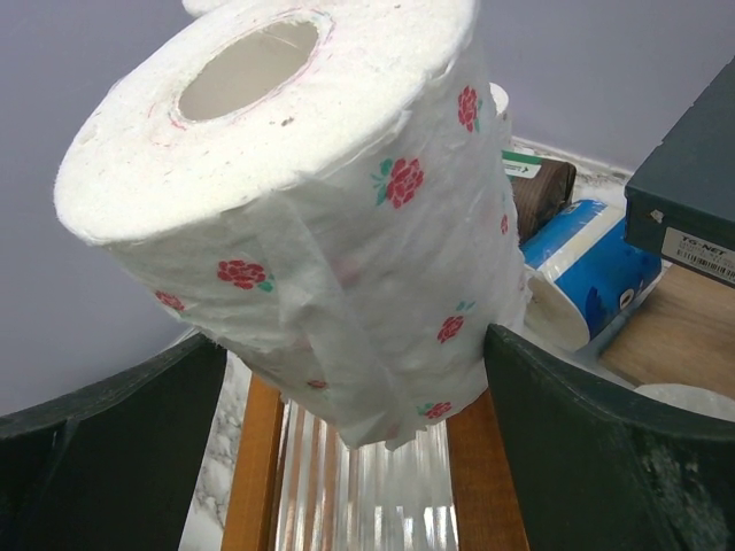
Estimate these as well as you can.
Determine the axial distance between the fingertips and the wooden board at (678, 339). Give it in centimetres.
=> roughly 14.0 cm
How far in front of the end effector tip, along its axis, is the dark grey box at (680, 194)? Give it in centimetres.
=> roughly 5.0 cm
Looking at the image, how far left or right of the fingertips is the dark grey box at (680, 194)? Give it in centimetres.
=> right 12.3 cm
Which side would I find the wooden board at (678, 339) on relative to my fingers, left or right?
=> right
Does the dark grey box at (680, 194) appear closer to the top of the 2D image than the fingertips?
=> yes
